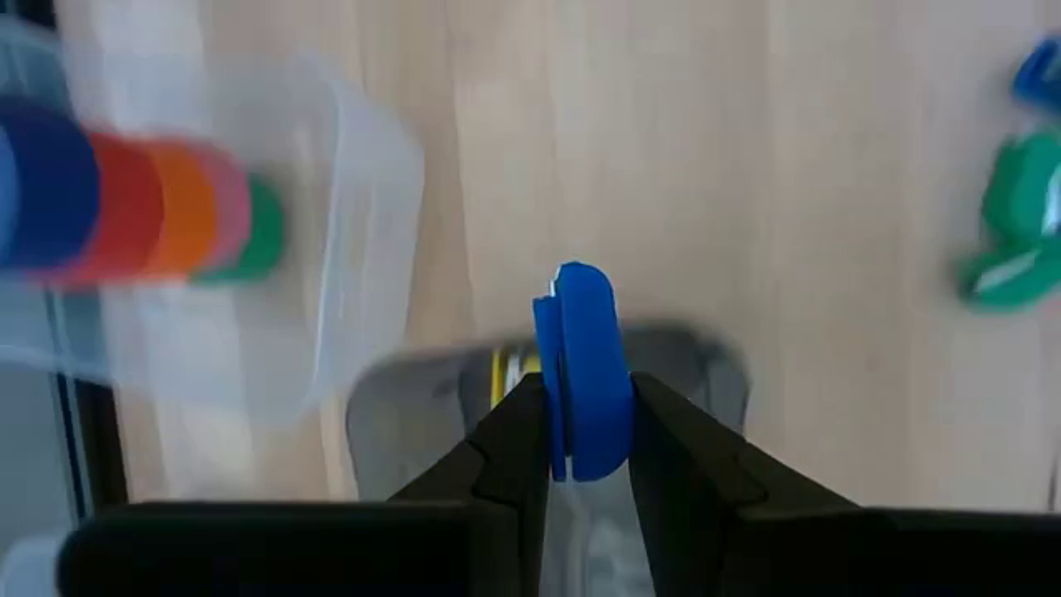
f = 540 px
Tell me if the blue stapler would slide into a 0.03 meters opening without touching the sides. (Y/N)

Y

Guess how far the blue stapler is from the lens.

~0.098 meters

